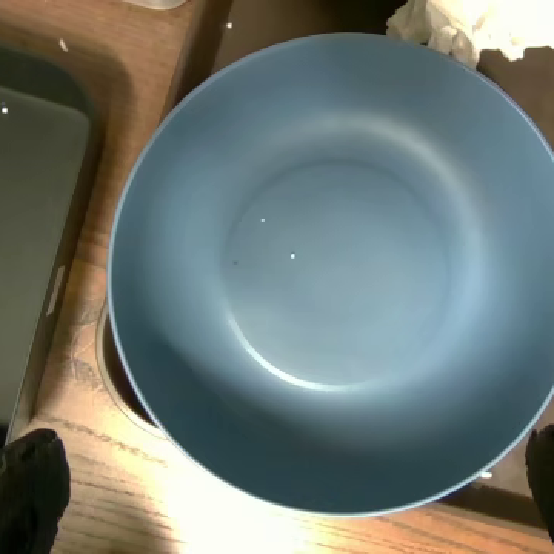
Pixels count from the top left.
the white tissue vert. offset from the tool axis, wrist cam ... 7.5 centimetres up
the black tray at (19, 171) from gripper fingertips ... 20.9 centimetres
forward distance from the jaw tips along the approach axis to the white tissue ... 19.2 centimetres
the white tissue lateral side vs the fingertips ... right
